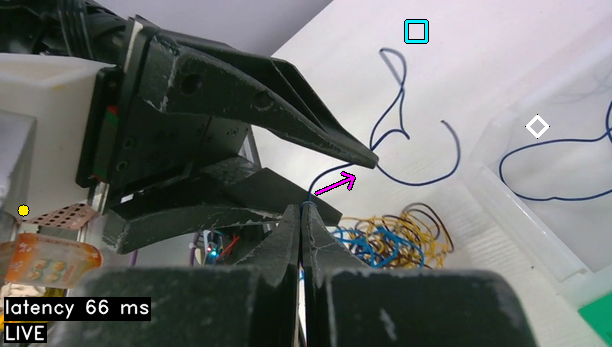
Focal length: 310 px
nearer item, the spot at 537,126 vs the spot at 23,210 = spot at 23,210
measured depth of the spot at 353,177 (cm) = 37
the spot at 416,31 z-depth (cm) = 40
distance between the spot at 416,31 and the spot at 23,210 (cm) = 43
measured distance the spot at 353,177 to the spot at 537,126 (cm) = 18
